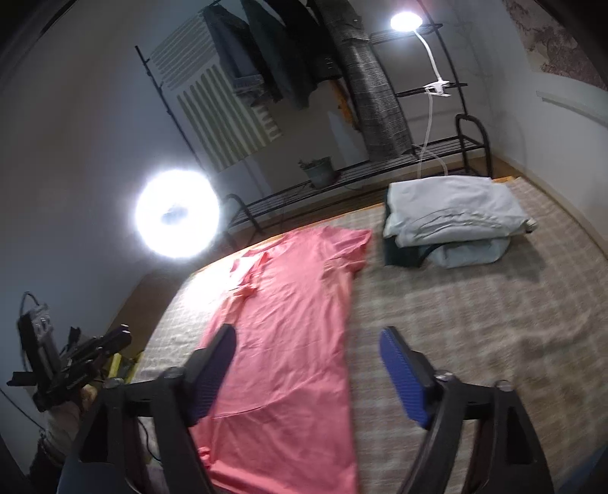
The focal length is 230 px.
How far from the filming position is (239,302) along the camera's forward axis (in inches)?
20.60

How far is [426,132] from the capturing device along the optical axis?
116.9cm

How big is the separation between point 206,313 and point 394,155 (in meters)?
0.853

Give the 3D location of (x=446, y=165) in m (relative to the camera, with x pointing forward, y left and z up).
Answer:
(1.163, -0.883, 0.612)

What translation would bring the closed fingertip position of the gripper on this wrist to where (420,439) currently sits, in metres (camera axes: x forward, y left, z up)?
(0.053, -0.130, -0.162)

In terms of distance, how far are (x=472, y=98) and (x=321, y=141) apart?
3.565 ft

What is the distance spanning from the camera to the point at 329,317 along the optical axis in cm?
37.5

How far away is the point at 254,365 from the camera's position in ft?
1.214

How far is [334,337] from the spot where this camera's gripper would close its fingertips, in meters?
0.227

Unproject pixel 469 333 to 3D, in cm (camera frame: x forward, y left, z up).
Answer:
(24.7, -22.3, -9.4)

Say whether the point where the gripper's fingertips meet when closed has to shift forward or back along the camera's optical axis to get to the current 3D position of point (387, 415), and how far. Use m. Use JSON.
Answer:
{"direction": "forward", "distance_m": 0.095}

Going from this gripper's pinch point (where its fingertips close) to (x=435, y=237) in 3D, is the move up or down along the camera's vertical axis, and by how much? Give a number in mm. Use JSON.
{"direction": "up", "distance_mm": 79}

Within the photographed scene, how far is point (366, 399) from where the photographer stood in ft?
0.834

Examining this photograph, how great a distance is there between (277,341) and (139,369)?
53.0 centimetres

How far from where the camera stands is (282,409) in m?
0.286

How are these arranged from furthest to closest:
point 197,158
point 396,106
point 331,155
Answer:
1. point 331,155
2. point 197,158
3. point 396,106

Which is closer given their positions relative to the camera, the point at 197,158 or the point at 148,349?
the point at 148,349

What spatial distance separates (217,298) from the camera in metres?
0.602

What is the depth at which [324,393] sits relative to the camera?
28.1cm

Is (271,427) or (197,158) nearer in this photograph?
(271,427)

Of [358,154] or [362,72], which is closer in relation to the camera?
[362,72]

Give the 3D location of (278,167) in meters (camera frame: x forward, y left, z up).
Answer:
(1.527, 0.183, 0.677)

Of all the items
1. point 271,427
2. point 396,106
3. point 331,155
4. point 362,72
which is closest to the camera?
point 271,427

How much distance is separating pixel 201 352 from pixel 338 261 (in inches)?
15.70

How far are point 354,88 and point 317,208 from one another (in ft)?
2.892

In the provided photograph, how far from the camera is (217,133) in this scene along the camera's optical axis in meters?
1.004

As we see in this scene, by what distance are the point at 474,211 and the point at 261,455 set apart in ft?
1.691
